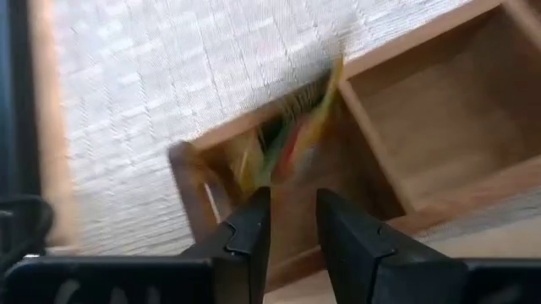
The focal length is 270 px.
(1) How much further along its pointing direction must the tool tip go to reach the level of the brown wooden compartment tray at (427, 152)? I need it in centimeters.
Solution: Roughly 5 centimeters
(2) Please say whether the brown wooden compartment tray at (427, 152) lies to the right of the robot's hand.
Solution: Yes
